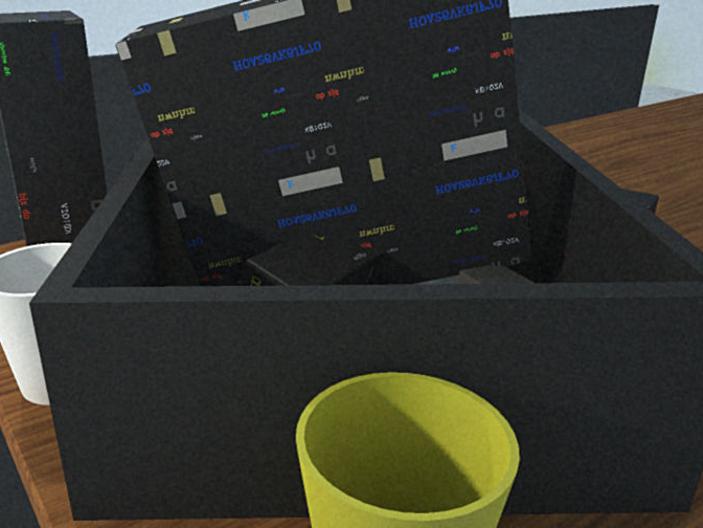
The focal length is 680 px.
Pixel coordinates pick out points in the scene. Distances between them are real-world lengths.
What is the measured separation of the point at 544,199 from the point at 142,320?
0.323 metres

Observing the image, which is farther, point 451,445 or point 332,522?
point 451,445

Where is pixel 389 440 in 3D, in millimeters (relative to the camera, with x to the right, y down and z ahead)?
(16, 76, 296)

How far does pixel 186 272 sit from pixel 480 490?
1.146ft

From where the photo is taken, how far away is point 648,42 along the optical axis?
1.679m

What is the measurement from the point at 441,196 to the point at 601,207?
9.2 cm

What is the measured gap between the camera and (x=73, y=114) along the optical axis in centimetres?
52.2

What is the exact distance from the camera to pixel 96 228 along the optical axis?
0.340 metres

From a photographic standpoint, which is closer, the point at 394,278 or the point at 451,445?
the point at 451,445

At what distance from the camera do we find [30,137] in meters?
0.513

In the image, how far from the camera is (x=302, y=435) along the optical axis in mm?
251

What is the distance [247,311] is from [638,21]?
162.7cm

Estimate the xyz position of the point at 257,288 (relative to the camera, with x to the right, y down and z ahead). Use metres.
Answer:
(-0.040, 0.010, 0.287)

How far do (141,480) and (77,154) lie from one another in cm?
31.5

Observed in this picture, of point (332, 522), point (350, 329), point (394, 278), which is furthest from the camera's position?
point (394, 278)

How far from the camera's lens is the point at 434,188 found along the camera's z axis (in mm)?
424

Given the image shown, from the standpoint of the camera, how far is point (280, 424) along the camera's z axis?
12.03 inches

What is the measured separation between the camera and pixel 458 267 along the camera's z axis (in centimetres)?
45.1

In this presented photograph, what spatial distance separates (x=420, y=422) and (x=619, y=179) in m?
0.608

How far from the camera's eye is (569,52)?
151.8cm

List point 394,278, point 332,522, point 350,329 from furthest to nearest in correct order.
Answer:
point 394,278
point 350,329
point 332,522

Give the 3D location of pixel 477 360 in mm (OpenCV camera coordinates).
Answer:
(54, 42, 298)
